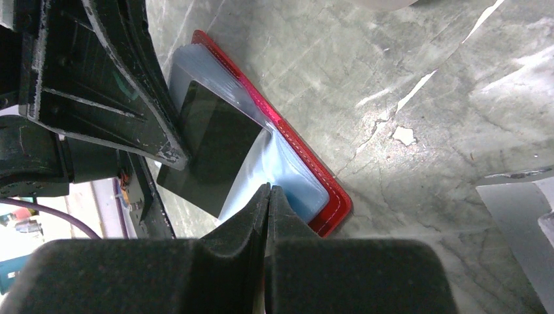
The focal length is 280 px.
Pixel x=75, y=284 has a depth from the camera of 0.030 m.
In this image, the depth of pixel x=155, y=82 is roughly 0.158 m.
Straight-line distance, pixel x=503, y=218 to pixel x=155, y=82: 0.164 m.
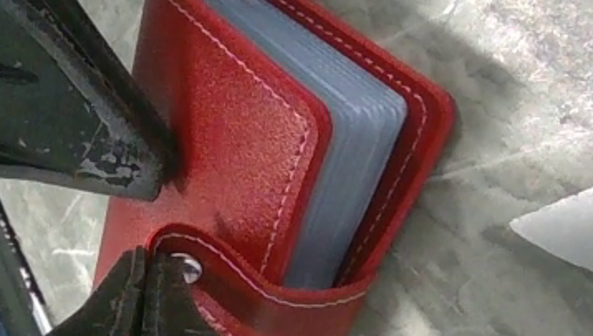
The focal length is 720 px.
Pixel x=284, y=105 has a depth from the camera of 0.126 m.
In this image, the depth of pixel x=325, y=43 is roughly 0.149 m.
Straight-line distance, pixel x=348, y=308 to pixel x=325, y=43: 0.053 m.
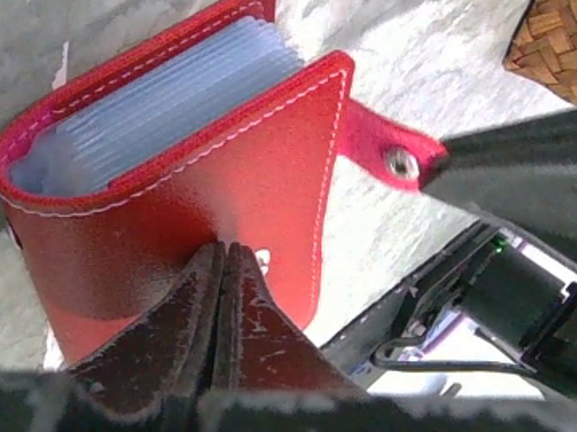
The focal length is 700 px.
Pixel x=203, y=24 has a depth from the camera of 0.137 m.
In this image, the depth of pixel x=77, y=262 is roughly 0.124 m.
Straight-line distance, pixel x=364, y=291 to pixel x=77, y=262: 0.265 m.
